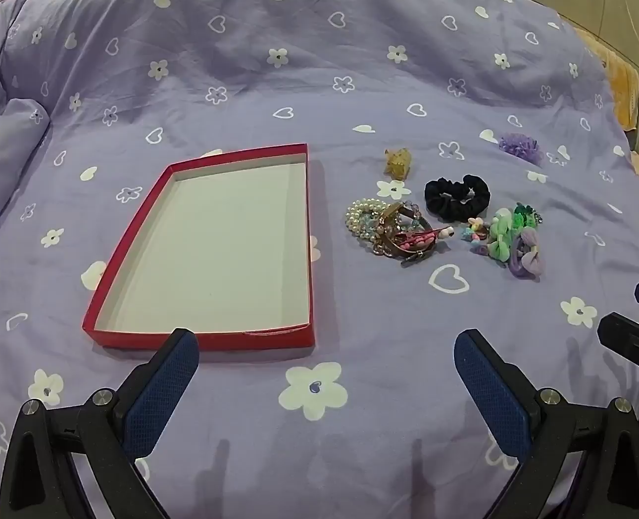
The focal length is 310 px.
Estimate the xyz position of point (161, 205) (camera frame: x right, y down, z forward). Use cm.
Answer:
(-21.5, -7.1, 37.0)

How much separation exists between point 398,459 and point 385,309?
12.1 centimetres

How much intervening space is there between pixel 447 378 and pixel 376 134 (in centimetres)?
37.5

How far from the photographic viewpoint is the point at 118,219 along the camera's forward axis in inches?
13.53

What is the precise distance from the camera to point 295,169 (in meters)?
0.40

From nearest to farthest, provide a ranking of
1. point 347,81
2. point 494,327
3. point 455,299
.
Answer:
point 494,327, point 455,299, point 347,81

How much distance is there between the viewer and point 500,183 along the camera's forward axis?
14.15 inches

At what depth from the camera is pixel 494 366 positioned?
0.08m

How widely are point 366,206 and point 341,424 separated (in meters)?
0.23

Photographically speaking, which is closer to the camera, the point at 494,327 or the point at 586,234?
the point at 494,327

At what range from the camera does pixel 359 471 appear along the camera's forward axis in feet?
0.46

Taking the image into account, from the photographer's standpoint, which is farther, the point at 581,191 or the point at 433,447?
the point at 581,191

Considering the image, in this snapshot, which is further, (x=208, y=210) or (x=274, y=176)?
(x=274, y=176)

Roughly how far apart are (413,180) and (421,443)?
30.8cm

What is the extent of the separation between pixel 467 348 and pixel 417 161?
0.36 metres

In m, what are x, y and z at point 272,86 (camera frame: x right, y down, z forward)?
(-0.091, -0.325, 0.508)

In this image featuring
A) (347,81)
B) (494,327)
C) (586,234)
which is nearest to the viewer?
(494,327)

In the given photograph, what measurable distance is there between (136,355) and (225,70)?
1.681 feet

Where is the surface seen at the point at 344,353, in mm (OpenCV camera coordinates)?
(18, 67, 210)

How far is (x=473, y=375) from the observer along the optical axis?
0.295 ft

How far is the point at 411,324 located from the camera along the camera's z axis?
0.733ft

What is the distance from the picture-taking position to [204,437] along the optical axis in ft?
0.50

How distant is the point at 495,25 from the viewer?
46.2 cm
